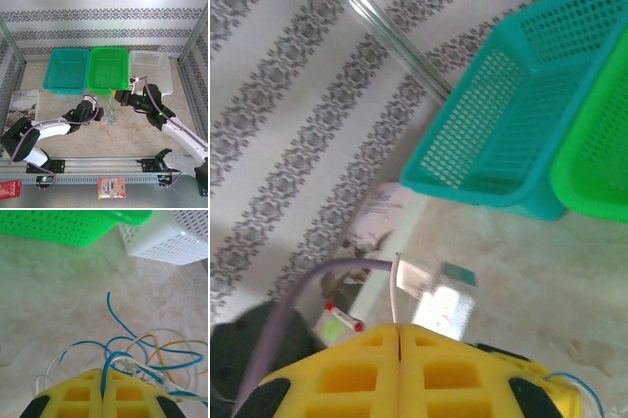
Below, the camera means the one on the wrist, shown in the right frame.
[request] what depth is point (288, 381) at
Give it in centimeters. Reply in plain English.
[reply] Seen from the camera, point (288, 381) lies at a depth of 6.1 centimeters.
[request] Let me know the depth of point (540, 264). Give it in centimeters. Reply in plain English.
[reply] The distance from the camera to point (540, 264) is 41.3 centimeters.
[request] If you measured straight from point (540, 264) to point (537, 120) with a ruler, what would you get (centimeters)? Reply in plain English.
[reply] As the crow flies, point (540, 264) to point (537, 120) is 25.0 centimeters.
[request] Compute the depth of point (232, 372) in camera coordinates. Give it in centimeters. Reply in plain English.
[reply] The camera sees point (232, 372) at a depth of 17.1 centimeters.
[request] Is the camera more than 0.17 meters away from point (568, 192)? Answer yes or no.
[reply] Yes
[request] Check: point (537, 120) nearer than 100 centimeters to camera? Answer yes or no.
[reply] Yes
